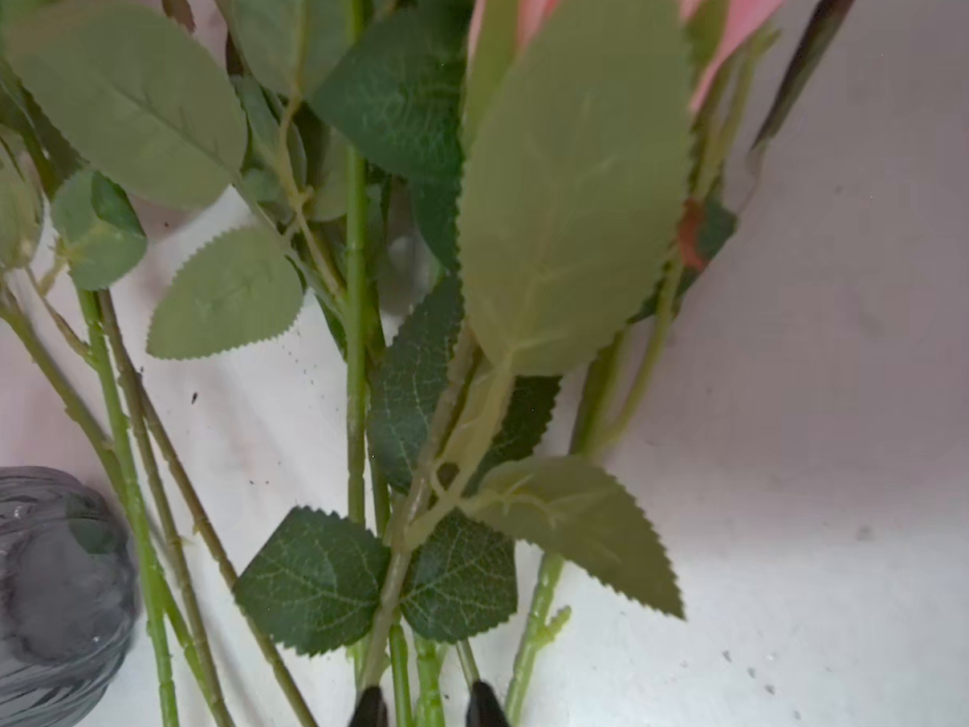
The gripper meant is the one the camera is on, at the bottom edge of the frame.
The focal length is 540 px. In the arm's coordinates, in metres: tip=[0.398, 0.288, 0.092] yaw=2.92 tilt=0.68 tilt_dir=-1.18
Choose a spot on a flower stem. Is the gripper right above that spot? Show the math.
Flower stem: at (87, 299)
Going straight down, the gripper lands at: (483, 638)
Gap right in the picture ~ -0.143 m
Gap up in the picture ~ 0.095 m
Picture right, in the arm's axes = (cos(yaw), sin(yaw)) = (cos(2.92), sin(2.92)) = (-0.976, 0.220)
Picture up, in the arm's axes = (-sin(yaw), cos(yaw)) = (-0.220, -0.976)
Move = gap right * picture right + gap up * picture up = -0.143 * (-0.976, 0.220) + 0.095 * (-0.220, -0.976) = (0.119, -0.124) m
New position = tip + move = (0.398, 0.288) + (0.119, -0.124) = (0.517, 0.164) m
Distance to move = sqrt(0.119**2 + (-0.124)**2) = 0.172 m
Lined up (within 0.02 m)? 0.172 >= 0.02, so no
